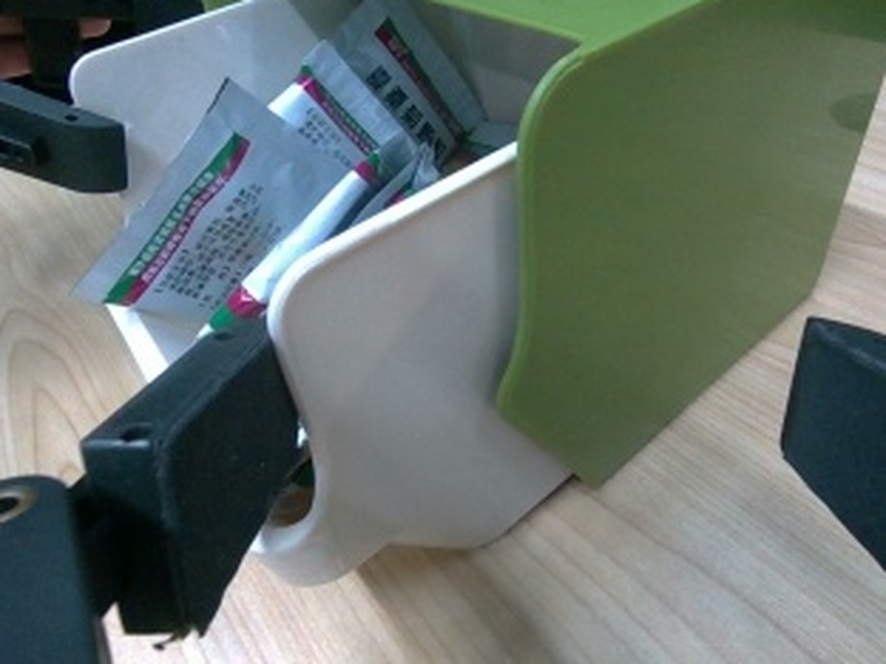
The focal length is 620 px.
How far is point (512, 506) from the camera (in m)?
0.167
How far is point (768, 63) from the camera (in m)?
0.129
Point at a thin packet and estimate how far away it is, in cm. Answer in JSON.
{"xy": [248, 177], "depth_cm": 16.6}
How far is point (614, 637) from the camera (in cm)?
15.3
